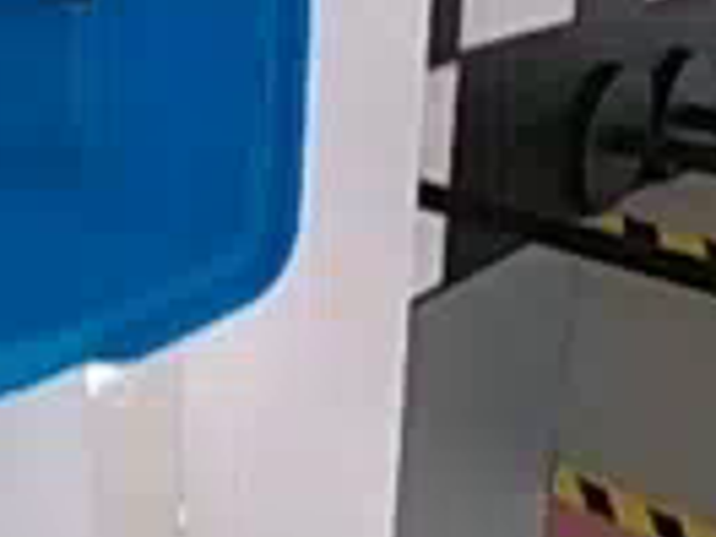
the spot at pixel [40, 414] or the spot at pixel [555, 176] in front: the spot at pixel [40, 414]
the spot at pixel [615, 290] depth estimate: 2.59 m
the spot at pixel [230, 279] range from camera: 0.37 m
camera range to the spot at pixel [463, 480]: 2.46 m
range to the spot at pixel [572, 523]: 3.02 m
camera-to-spot at pixel [181, 138] distance: 0.37 m
Euclidean the spot at pixel [572, 523]–the spot at pixel [555, 176]: 1.04 m
